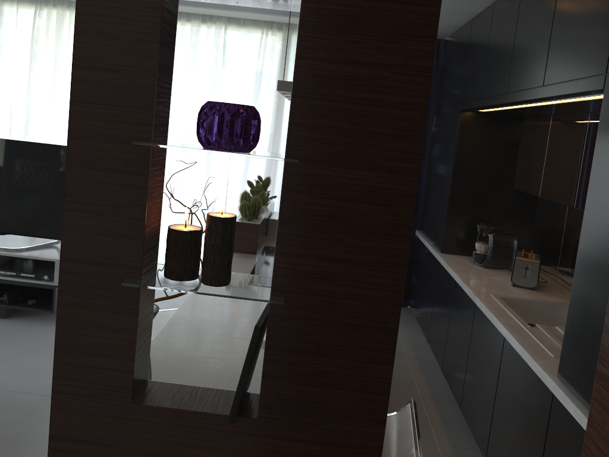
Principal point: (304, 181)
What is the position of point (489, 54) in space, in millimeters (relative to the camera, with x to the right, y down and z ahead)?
(1187, -815, 3367)

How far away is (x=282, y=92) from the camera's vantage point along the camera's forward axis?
312 cm

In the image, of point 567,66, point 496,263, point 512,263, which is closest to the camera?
point 567,66

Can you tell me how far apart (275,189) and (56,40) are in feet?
8.37

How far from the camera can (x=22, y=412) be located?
2.71m

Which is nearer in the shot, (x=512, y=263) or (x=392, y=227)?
(x=392, y=227)

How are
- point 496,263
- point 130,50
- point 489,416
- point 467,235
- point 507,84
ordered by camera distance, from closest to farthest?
1. point 130,50
2. point 489,416
3. point 507,84
4. point 496,263
5. point 467,235

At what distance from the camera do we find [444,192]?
415cm

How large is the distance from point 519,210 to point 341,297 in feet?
10.9

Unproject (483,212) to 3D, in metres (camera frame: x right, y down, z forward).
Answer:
(1.37, 0.24, 4.02)

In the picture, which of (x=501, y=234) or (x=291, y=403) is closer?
(x=291, y=403)

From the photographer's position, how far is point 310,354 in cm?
111

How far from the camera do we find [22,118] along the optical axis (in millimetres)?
5211

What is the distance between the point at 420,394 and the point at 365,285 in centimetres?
262

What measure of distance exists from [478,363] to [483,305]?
348mm

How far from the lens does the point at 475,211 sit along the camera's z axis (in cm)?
403

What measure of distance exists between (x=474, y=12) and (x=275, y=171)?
232 cm

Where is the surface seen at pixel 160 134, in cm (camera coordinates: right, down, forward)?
(-31, -10, 113)

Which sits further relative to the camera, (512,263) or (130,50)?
(512,263)

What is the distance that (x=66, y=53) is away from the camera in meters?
5.09

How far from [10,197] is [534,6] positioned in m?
3.69

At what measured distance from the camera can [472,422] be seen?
2.92 metres

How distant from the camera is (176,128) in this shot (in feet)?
16.8
